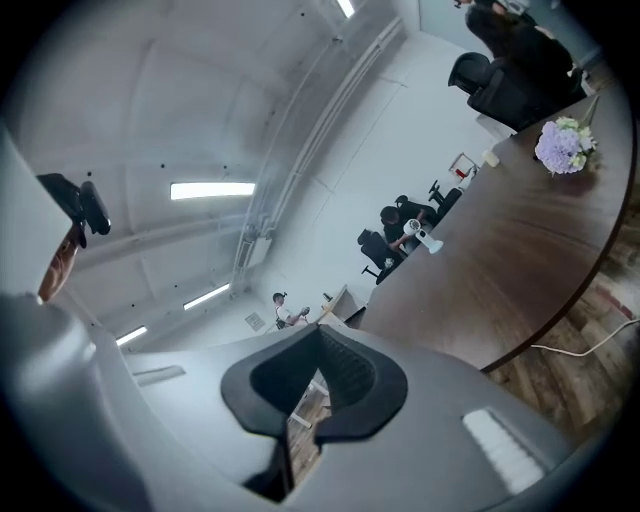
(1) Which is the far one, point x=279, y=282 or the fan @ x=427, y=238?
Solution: Point x=279, y=282
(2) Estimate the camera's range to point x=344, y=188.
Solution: 2.76 meters
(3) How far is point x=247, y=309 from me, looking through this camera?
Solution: 4.64 meters
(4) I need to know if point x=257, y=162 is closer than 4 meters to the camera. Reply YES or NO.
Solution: YES
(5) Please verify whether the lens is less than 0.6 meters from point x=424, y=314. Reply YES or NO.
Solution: YES
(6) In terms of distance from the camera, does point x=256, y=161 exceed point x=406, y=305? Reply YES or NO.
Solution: YES
